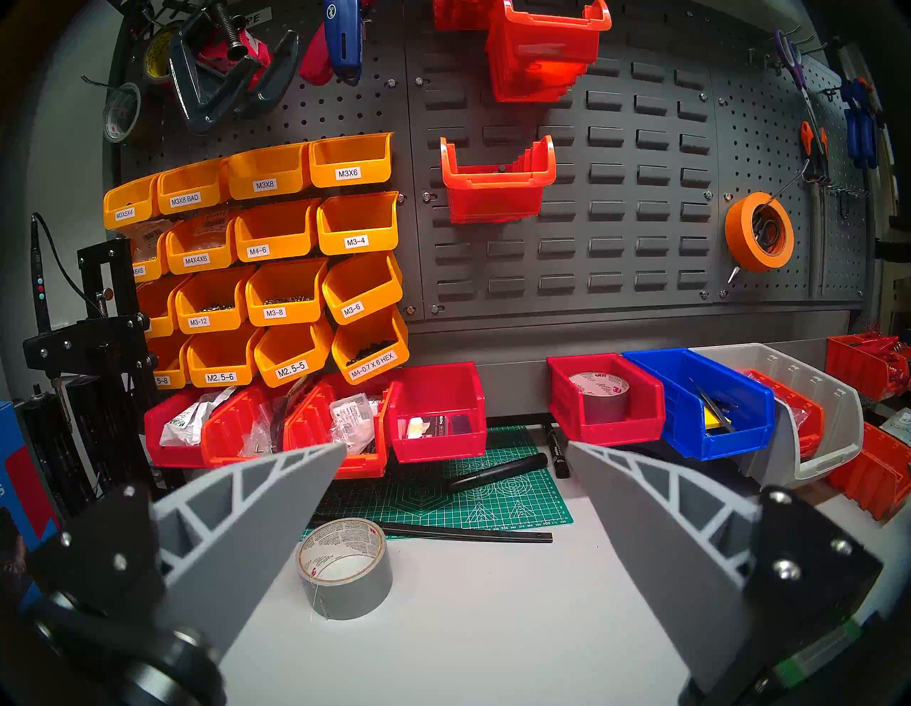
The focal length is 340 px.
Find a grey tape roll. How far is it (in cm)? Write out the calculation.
Position in the image: (343, 560)
Edges: (336, 519), (352, 618)
Size in the image = sqrt((352 - 336)^2 + (618 - 519)^2) = 100 px
True size: about 9.8 cm
Distance = focal length * true size / size in the image = 340 * 9.8 / 100 = 33.3 cm
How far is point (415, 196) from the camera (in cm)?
45.2
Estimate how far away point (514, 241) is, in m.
0.47
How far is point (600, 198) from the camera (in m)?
0.46
